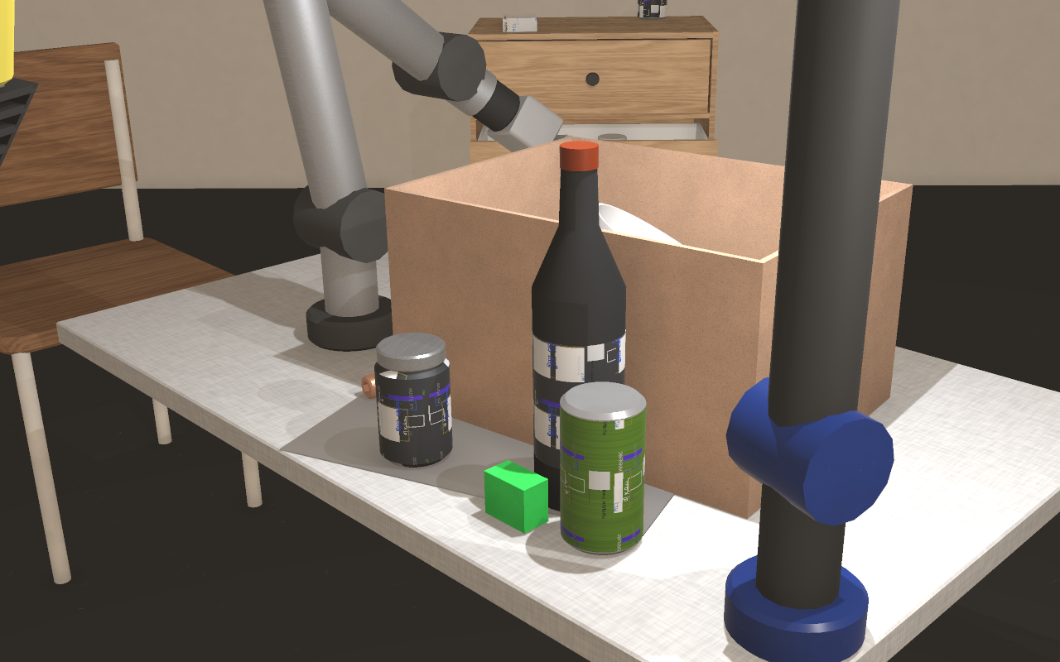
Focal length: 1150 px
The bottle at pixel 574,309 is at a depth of 89 centimetres.
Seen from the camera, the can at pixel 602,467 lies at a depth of 86 centimetres.
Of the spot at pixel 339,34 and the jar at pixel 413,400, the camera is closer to the jar at pixel 413,400.
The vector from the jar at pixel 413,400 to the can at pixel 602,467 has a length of 22 centimetres.
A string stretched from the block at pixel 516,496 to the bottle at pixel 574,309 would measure 16 centimetres.
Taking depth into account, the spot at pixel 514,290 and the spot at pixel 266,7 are 41 centimetres apart.
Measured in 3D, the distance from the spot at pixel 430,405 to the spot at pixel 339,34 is 367 centimetres.
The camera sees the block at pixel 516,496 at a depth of 92 centimetres.
